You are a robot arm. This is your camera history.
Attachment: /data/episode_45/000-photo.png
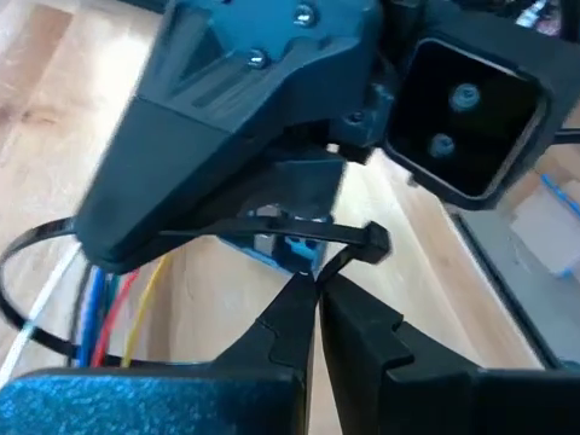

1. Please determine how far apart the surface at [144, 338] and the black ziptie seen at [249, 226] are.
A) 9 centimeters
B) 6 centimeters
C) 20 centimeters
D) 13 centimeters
A
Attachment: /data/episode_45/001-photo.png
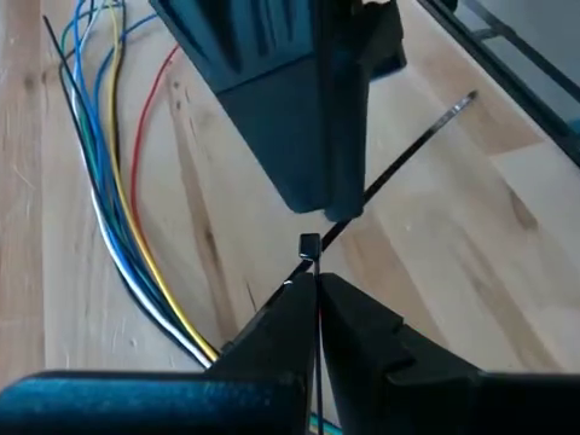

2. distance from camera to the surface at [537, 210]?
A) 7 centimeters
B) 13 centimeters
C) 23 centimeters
C
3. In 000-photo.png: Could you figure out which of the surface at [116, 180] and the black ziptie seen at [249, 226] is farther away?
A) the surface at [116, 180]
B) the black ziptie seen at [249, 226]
B
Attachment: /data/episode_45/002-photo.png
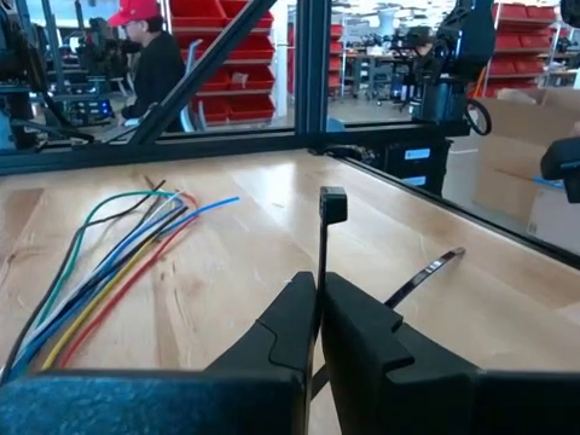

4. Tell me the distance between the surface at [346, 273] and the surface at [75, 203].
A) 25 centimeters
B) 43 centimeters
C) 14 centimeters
A
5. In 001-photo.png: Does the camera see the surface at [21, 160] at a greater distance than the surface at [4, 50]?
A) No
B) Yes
A
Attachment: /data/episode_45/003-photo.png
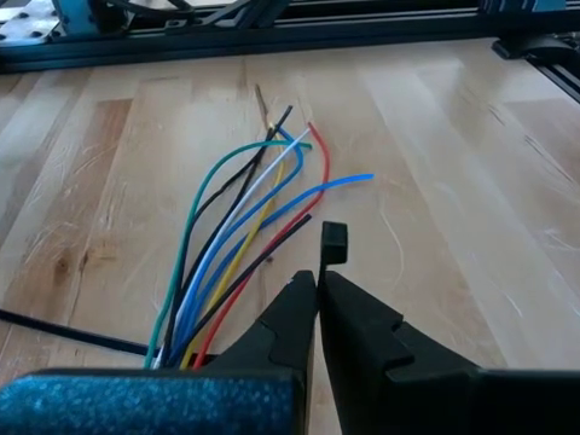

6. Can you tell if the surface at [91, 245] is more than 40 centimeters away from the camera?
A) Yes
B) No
B
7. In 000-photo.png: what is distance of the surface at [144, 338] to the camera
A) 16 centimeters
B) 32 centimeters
A
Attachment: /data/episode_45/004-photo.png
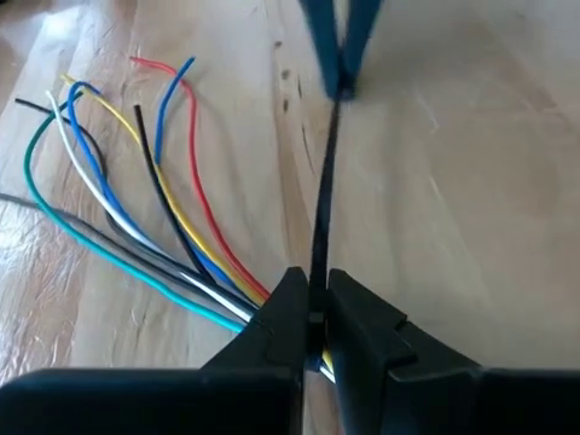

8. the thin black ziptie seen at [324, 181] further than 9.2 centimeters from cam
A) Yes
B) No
A
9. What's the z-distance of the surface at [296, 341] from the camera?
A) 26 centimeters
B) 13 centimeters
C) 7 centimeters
C
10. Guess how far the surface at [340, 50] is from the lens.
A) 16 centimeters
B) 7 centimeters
A
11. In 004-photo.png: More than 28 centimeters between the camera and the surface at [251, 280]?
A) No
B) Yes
A
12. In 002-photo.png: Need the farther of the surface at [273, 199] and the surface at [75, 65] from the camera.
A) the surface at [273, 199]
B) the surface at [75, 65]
B
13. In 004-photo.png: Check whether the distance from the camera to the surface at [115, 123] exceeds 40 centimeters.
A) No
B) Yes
A
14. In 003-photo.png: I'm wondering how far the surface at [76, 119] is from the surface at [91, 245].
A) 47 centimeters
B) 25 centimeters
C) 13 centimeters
C
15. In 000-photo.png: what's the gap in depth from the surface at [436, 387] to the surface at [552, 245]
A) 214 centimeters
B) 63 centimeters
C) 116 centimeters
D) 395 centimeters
A
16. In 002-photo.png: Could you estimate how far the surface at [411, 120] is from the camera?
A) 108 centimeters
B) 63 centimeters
B
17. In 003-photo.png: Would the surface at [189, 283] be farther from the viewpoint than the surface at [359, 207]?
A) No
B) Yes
A
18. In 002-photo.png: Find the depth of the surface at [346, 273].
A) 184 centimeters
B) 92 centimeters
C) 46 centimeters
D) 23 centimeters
D
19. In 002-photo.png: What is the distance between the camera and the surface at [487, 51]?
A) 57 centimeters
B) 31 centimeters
A
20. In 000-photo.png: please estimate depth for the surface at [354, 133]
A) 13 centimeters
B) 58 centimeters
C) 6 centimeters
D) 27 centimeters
A
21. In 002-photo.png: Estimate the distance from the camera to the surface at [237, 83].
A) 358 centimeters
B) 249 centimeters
A
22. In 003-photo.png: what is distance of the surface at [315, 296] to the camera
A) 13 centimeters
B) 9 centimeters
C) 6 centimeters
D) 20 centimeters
B
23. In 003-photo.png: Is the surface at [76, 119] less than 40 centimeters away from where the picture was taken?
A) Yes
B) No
A
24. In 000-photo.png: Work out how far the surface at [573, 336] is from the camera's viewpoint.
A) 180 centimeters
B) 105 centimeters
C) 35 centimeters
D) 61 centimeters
A
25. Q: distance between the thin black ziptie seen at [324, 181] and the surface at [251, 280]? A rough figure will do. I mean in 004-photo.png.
4 centimeters
